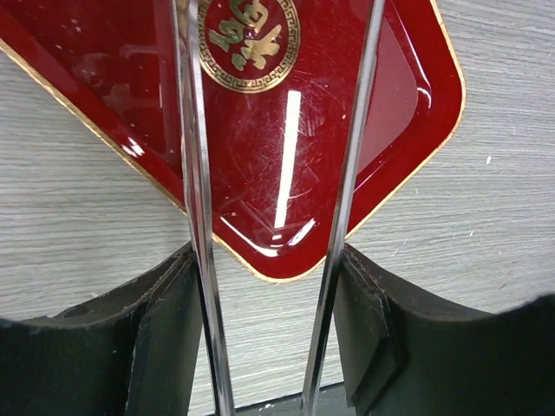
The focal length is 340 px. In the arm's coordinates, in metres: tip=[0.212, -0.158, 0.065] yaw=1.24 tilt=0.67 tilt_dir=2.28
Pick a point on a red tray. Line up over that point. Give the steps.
Red tray: pixel (282, 58)
Going straight down, the gripper lands at: (237, 216)
Gap right in the image ~ 0.025 m
Gap up in the image ~ 0.084 m
Image right, in the arm's axes = (cos(yaw), sin(yaw)) = (cos(1.24), sin(1.24)) = (0.325, 0.946)
Image up, in the arm's axes = (-sin(yaw), cos(yaw)) = (-0.946, 0.325)
Move = gap right * image right + gap up * image up = 0.025 * (0.325, 0.946) + 0.084 * (-0.946, 0.325) = (-0.071, 0.051) m
New position = tip + move = (0.212, -0.158) + (-0.071, 0.051) = (0.141, -0.107) m
Distance to move = sqrt((-0.071)**2 + 0.051**2) = 0.087 m
Lined up to begin with (within 0.02 m)? 0.087 >= 0.02, so no
